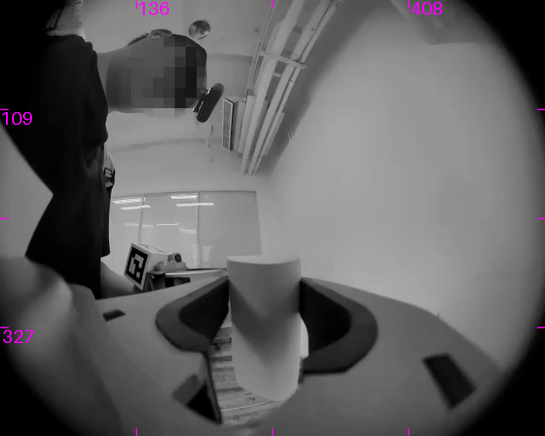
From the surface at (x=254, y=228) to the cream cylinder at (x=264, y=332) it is 7 feet.
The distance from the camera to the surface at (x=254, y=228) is 7 feet.
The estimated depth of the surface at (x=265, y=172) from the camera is 8 feet.
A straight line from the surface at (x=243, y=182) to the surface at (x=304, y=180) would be 4 feet long.
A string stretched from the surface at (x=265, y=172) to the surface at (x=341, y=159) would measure 6 feet.
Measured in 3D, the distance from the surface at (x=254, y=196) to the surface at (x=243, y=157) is 2 feet.
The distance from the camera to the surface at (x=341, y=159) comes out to 3 feet.
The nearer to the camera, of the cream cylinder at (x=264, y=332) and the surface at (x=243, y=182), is the cream cylinder at (x=264, y=332).
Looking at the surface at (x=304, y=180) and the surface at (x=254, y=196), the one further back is the surface at (x=254, y=196).
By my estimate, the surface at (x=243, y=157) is 7 feet from the camera.
